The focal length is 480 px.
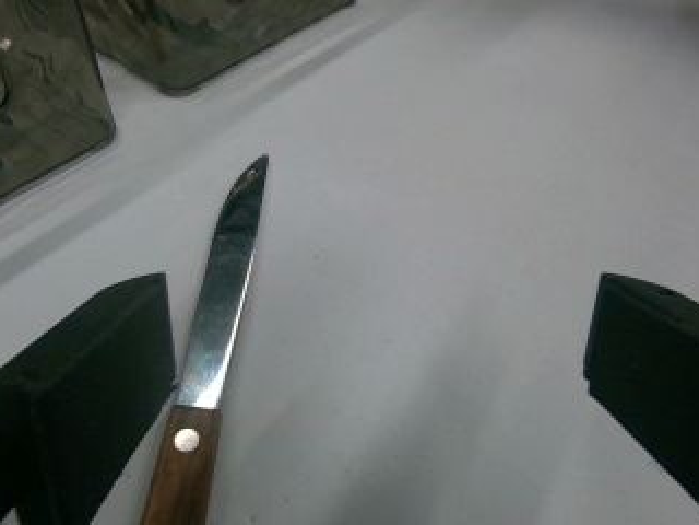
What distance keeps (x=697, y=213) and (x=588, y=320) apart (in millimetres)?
92

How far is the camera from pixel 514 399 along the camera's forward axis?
14.4 centimetres

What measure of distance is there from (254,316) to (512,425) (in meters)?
0.084

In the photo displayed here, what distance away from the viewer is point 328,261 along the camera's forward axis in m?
0.167

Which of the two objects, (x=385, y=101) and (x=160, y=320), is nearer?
(x=160, y=320)

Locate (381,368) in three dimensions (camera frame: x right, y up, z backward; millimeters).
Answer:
(9, -32, -144)

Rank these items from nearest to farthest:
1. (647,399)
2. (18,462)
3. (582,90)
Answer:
(18,462) < (647,399) < (582,90)

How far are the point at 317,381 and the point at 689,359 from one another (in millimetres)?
93

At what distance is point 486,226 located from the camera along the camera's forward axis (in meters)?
0.188

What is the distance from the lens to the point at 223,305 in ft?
0.488

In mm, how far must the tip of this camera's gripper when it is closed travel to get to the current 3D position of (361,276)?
51

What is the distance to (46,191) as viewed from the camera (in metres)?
0.171

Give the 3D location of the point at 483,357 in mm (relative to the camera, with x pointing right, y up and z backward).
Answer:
(42, -30, -151)

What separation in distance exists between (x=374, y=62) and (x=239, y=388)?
18.9 centimetres

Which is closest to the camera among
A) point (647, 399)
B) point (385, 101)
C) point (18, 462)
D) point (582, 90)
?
point (18, 462)

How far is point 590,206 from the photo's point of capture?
20.3 centimetres

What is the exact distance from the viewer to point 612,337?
0.282 feet

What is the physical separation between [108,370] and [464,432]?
4.00 inches

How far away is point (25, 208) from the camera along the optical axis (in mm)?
165

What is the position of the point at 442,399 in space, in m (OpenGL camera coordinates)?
(0.027, -0.040, -0.141)

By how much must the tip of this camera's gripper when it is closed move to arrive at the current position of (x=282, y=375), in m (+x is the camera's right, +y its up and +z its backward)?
(-0.026, -0.026, -0.026)

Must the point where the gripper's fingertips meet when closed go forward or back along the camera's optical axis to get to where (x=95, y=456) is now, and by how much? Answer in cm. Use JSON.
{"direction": "back", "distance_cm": 4.9}

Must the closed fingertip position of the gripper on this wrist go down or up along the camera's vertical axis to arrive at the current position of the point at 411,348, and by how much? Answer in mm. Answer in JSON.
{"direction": "down", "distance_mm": 20}

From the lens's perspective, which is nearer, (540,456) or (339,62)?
(540,456)

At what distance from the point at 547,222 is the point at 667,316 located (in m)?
0.125

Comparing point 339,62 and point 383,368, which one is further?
point 339,62

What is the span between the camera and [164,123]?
20.2cm
